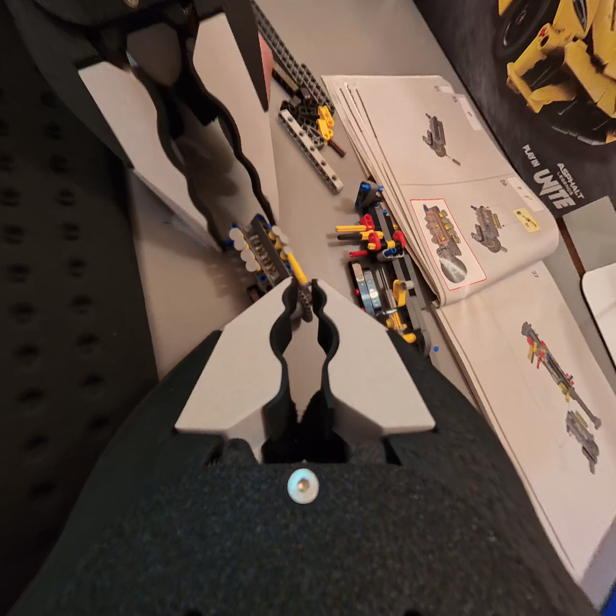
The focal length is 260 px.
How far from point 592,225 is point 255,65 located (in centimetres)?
51.6

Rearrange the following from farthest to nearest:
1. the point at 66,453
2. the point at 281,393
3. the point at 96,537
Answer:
the point at 66,453, the point at 281,393, the point at 96,537

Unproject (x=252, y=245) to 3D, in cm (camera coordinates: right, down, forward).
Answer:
(-3.6, -4.0, 16.5)

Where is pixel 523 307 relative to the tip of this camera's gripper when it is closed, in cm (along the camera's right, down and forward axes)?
(23.7, 1.4, 13.1)

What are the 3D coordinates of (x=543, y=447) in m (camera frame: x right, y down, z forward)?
(0.228, 0.135, 0.249)

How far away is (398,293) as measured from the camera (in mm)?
222

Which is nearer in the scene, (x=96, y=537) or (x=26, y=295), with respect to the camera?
(x=96, y=537)

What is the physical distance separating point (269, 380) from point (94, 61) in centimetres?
16.2

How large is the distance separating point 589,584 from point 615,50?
1.635 ft

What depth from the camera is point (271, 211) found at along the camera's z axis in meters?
0.18

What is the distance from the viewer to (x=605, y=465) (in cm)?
27.2

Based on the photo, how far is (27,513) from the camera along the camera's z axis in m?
0.12

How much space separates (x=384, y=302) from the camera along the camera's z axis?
229 mm

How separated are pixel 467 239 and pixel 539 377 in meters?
0.16

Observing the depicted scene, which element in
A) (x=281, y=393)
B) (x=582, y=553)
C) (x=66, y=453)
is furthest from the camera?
(x=582, y=553)

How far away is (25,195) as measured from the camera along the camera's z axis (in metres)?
0.14

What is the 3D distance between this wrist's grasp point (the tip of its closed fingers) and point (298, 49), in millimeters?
272

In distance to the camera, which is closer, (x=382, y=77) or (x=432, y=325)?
(x=432, y=325)

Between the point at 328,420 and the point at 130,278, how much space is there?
0.487 ft

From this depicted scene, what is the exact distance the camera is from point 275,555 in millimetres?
41

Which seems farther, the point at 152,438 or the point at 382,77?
the point at 382,77

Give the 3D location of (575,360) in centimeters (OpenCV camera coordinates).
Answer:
(30.4, 5.9, 29.4)

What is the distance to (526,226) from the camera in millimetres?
286

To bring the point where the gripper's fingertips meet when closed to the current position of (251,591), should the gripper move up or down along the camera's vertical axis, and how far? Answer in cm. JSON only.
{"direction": "down", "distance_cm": 5.7}

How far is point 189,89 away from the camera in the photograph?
0.517ft

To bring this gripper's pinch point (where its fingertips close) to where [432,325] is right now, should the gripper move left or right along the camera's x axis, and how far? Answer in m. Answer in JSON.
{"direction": "right", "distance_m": 0.117}
